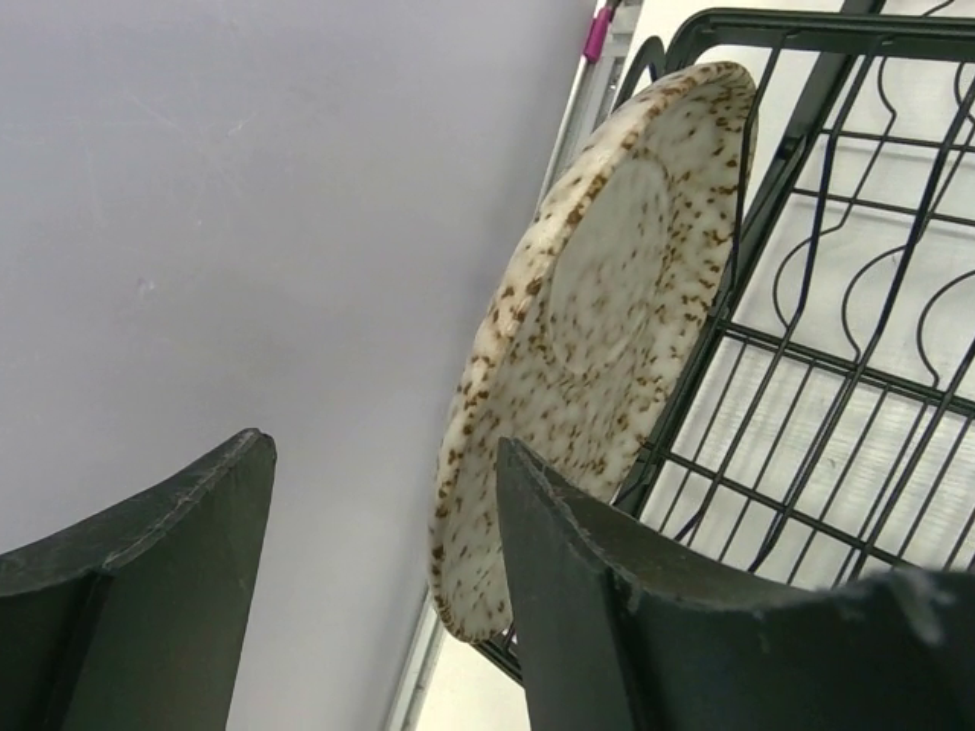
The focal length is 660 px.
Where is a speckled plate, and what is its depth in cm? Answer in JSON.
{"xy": [597, 312], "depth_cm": 19.1}
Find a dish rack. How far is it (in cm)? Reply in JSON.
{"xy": [844, 460], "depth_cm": 35.2}
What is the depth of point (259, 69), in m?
0.298
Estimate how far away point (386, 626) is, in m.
0.502
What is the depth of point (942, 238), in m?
0.336
